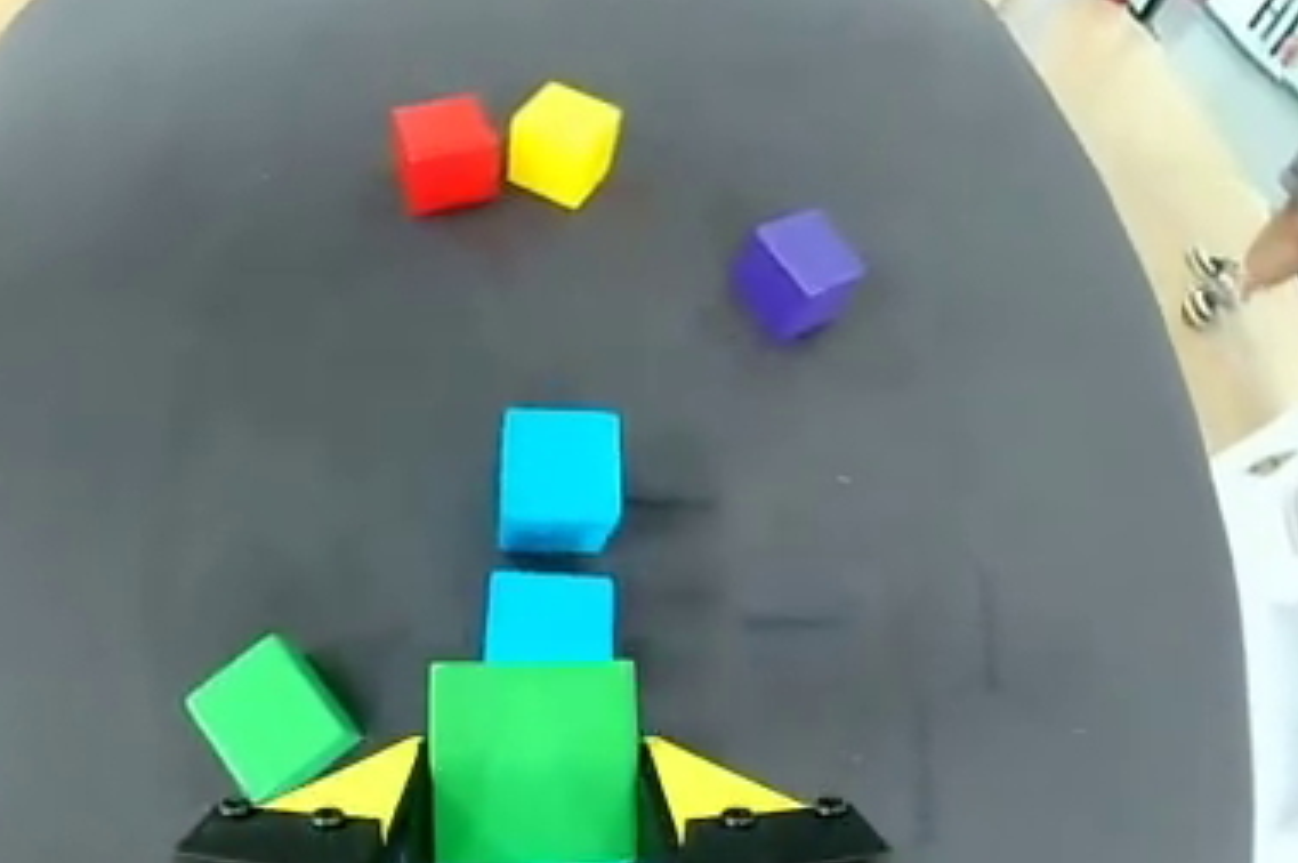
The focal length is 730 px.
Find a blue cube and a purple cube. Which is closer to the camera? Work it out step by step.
Blue cube: pixel (556, 457), depth ≈ 18.4 cm
Purple cube: pixel (799, 272), depth ≈ 21.7 cm
Compare the depths: 18.4 < 21.7
Answer: blue cube
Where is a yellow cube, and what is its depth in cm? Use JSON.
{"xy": [563, 135], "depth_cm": 22.9}
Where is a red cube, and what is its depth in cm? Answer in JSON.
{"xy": [443, 135], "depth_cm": 22.4}
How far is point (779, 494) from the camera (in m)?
0.219
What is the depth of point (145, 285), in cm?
22.5
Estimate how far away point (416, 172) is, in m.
0.226
